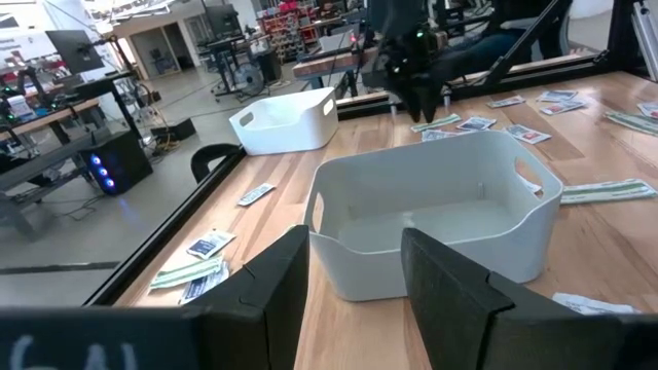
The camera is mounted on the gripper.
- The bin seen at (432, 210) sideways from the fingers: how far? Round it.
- Right by 4 in
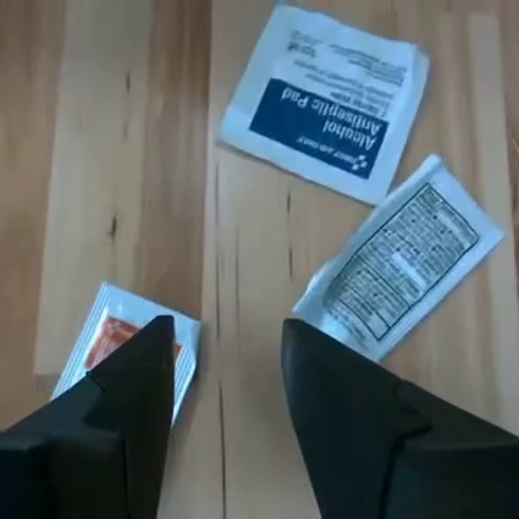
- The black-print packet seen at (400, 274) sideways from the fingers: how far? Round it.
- Right by 2 in
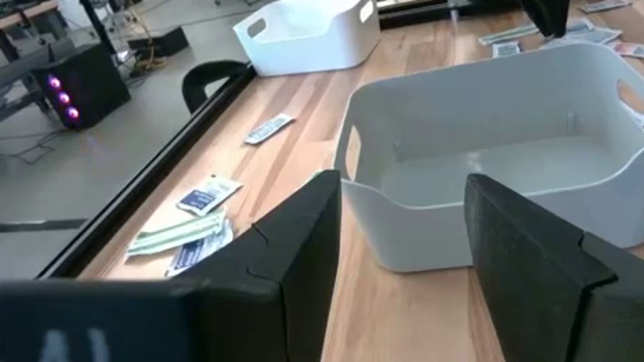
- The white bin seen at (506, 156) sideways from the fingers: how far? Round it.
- Right by 4 in
